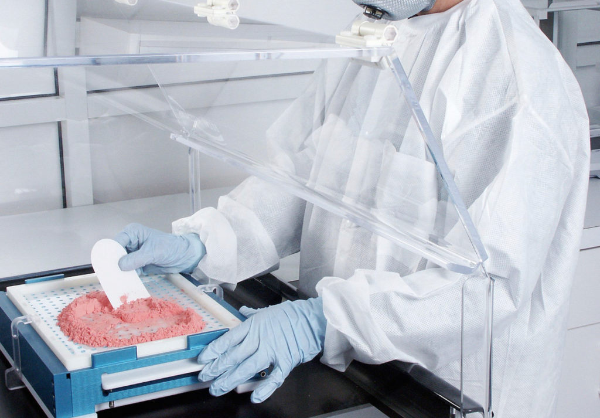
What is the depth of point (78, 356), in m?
1.96
